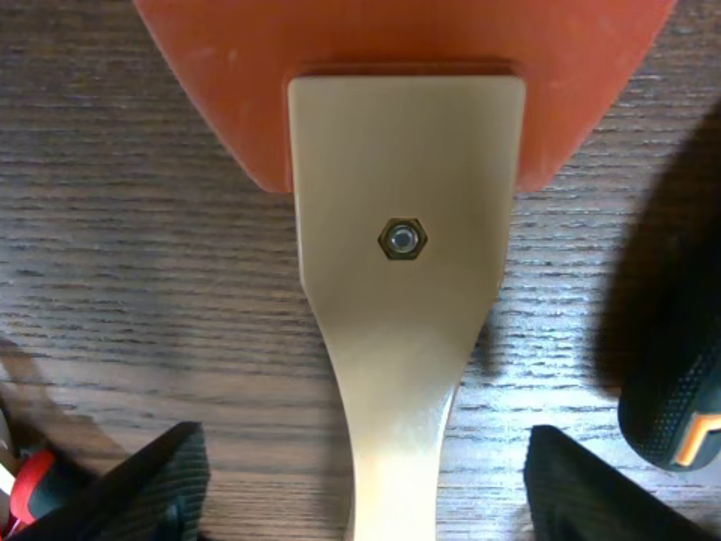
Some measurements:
what's the gap in depth from the surface at (116, 284) to the surface at (262, 496)
Measure in metres. Roughly is fine. Answer in JSON.
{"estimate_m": 0.02}
Tell me the distance from the viewpoint to the surface at (215, 424). Measure in metres. Roughly is fine. Answer in JSON.
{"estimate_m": 0.11}
Where along the depth axis is the surface at (616, 374), counting from the camera in metres? Roughly is fine. Answer in JSON.
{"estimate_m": 0.11}
